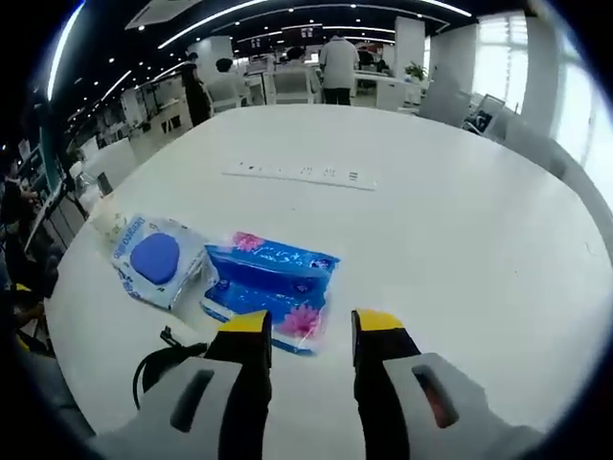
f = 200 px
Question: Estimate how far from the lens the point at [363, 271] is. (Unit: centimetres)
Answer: 21.2cm

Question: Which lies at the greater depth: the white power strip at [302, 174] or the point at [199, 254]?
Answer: the white power strip at [302, 174]

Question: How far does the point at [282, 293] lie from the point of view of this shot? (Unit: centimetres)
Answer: 18.0cm

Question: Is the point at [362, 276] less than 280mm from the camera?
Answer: yes

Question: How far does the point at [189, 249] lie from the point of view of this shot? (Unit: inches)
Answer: 9.1in

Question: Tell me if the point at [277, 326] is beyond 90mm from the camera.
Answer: yes

